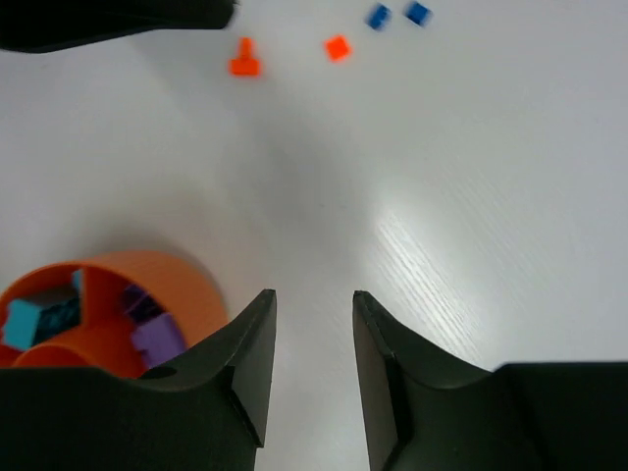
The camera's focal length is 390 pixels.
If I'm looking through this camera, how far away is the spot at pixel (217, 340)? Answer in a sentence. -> The camera is separated from the spot at pixel (217, 340) by 0.093 m.
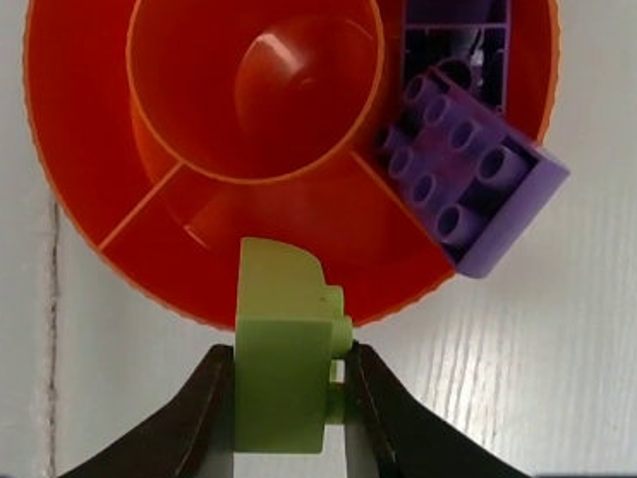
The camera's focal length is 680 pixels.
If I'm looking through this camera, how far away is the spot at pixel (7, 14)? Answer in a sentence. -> The camera is separated from the spot at pixel (7, 14) by 0.286 m.
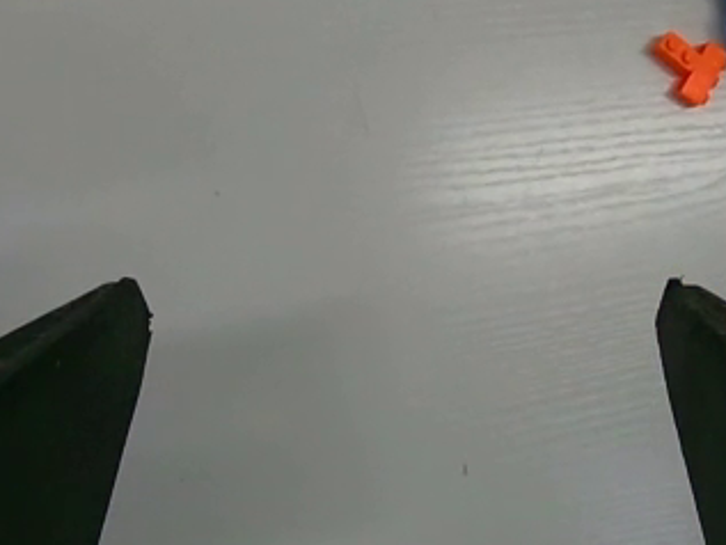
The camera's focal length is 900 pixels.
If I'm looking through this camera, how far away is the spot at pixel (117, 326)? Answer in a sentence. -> The camera is separated from the spot at pixel (117, 326) by 0.143 m.
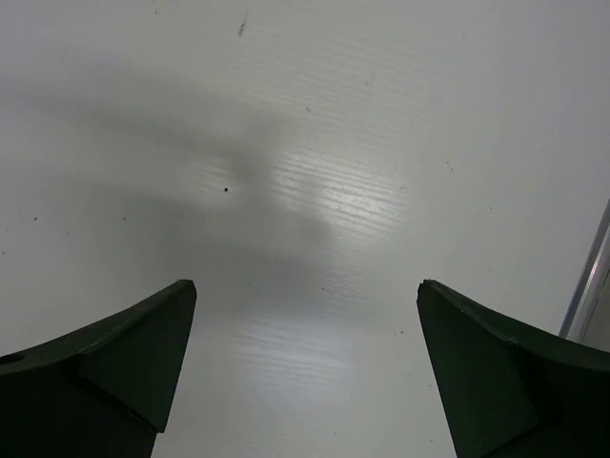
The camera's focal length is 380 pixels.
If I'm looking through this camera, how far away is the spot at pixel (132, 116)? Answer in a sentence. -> The camera is separated from the spot at pixel (132, 116) by 0.207 m.
